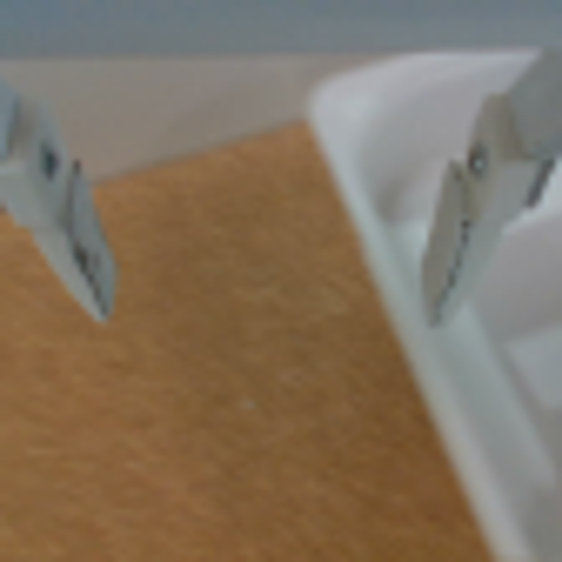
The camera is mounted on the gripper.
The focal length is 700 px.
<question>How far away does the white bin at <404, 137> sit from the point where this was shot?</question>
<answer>48.4 cm</answer>
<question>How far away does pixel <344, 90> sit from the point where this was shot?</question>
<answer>44.3 cm</answer>
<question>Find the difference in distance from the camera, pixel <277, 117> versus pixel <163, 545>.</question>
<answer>12.8 cm</answer>
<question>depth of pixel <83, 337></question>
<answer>47.2 cm</answer>
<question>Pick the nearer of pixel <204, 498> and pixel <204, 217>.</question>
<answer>pixel <204, 498></answer>
